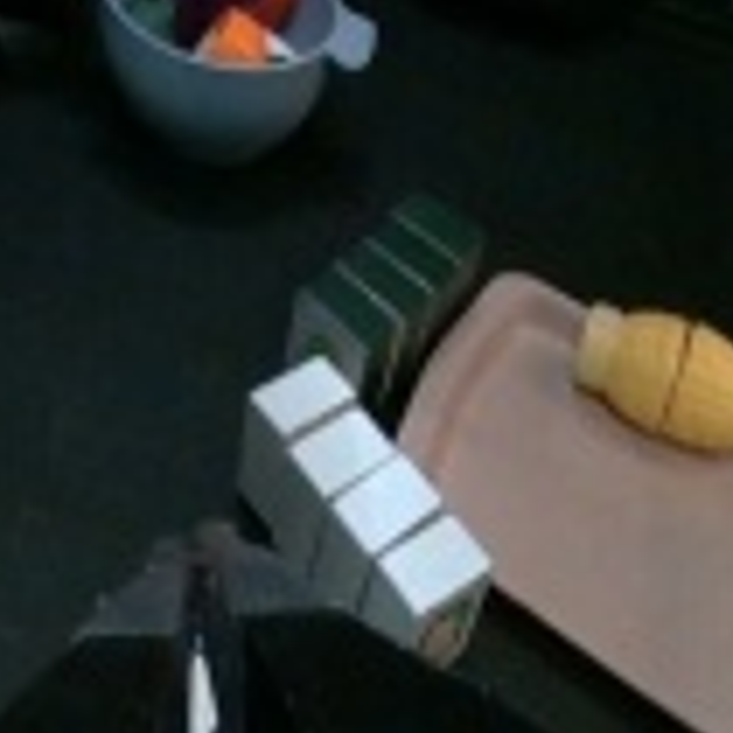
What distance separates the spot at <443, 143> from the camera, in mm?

About 579 millimeters.

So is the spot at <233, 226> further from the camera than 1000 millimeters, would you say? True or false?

false

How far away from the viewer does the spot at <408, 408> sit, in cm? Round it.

The spot at <408, 408> sits about 44 centimeters away.

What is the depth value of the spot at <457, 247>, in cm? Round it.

Estimated at 47 centimeters.

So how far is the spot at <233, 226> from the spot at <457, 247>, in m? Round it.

~0.10 meters

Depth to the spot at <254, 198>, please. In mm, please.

That's 515 millimeters.

